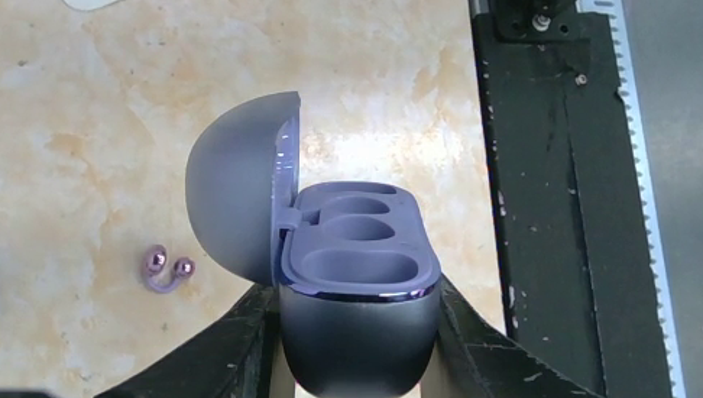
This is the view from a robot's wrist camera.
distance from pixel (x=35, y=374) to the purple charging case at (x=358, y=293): 0.322 m
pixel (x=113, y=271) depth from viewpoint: 0.369 m
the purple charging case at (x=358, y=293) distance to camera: 0.092 m
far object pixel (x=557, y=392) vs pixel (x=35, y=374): Pixel (x=35, y=374)
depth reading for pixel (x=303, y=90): 0.423 m
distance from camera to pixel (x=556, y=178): 0.454 m
